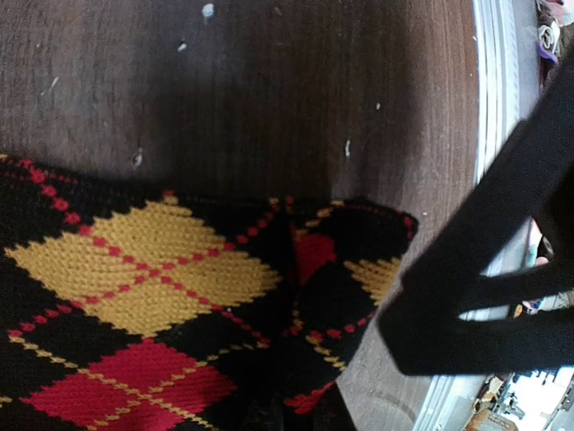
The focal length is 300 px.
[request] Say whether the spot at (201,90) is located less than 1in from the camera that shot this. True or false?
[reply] False.
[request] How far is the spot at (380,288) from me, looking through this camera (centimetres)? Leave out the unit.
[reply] 6.8
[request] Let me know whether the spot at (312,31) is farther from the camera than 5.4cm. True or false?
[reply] True.
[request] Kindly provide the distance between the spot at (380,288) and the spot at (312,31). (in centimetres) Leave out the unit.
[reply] 7.5
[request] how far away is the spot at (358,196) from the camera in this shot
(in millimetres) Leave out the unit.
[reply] 106
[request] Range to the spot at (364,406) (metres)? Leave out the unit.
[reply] 0.152
